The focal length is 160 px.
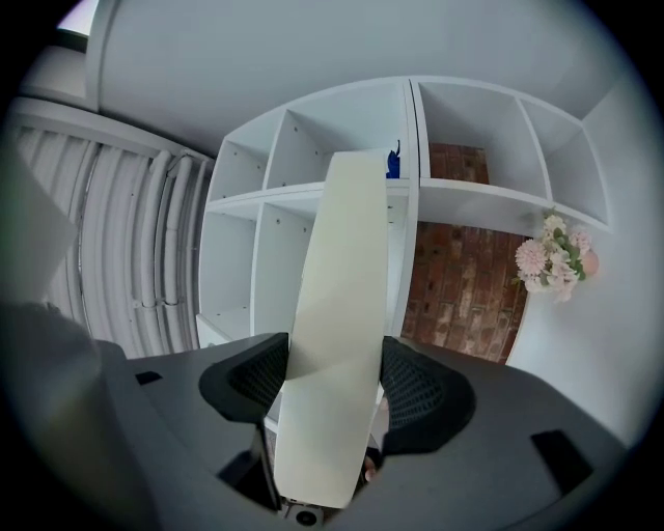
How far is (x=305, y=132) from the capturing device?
16.46 inches

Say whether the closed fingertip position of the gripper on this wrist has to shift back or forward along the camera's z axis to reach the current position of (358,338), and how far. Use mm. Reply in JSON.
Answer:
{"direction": "back", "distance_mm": 19}

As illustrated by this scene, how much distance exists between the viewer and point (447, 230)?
0.46 m

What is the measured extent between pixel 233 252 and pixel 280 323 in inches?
14.14

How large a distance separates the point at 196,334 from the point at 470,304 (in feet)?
5.50

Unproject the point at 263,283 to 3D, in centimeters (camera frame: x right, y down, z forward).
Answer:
(-17.6, 5.7, 36.9)

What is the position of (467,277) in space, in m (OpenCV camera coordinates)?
(0.446, 0.055, 0.429)

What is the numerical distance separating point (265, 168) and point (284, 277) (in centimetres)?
54.8

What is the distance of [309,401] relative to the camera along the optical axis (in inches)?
2.75

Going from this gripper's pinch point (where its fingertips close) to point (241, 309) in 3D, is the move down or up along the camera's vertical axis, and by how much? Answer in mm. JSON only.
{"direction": "down", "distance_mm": 158}

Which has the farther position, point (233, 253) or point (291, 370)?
point (233, 253)

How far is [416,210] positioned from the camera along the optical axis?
0.22 meters

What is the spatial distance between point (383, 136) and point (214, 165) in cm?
137.6

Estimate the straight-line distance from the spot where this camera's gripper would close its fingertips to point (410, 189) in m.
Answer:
0.24

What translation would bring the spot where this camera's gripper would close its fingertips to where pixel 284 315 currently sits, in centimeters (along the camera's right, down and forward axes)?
(-14.6, 11.9, 35.6)

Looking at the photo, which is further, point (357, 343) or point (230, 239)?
point (230, 239)

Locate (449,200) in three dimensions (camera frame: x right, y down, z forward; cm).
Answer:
(21.4, -11.1, 24.0)

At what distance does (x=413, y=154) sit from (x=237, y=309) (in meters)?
0.77

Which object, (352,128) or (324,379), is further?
(352,128)

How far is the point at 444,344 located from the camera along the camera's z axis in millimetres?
450

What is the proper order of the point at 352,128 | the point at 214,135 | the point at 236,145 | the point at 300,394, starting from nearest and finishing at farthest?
the point at 300,394
the point at 352,128
the point at 236,145
the point at 214,135

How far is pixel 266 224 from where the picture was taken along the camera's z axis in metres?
0.36

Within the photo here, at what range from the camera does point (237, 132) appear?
42.3cm

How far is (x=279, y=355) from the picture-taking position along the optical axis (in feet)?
0.25

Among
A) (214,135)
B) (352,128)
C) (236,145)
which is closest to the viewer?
(352,128)

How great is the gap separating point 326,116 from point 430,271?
579 mm

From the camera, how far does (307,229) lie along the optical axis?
523 millimetres
